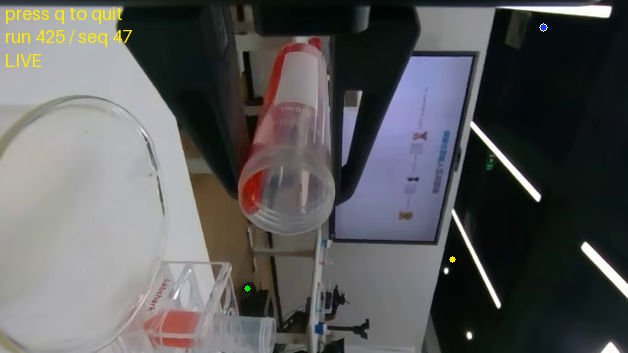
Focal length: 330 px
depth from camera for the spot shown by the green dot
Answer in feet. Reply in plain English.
The distance from the camera to the spot shown by the green dot comes out to 10.3 ft.
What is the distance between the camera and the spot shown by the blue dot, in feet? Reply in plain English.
The spot shown by the blue dot is at a depth of 13.6 ft.
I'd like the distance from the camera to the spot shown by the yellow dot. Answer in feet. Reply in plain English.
The spot shown by the yellow dot sits 19.1 ft from the camera.
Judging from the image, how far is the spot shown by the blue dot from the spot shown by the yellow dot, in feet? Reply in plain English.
Measured in 3D, the distance from the spot shown by the blue dot to the spot shown by the yellow dot is 12.5 ft.
